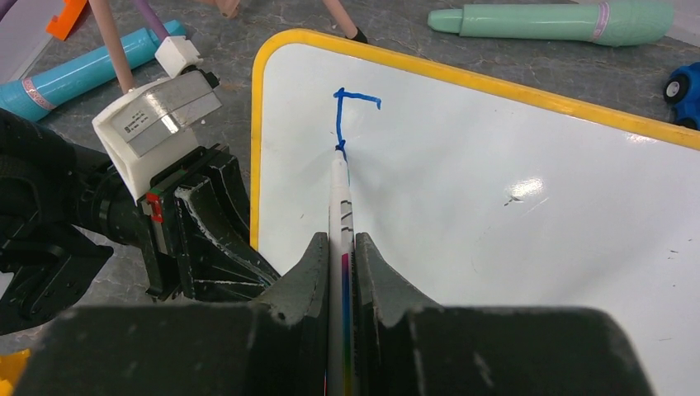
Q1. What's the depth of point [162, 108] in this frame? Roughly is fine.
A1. 17 cm.

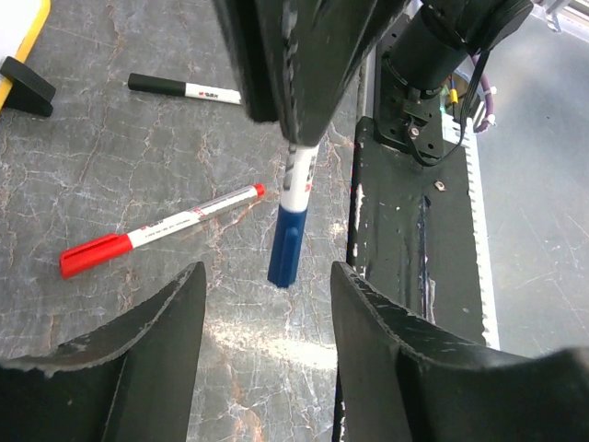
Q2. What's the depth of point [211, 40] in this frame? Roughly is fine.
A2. 35 cm.

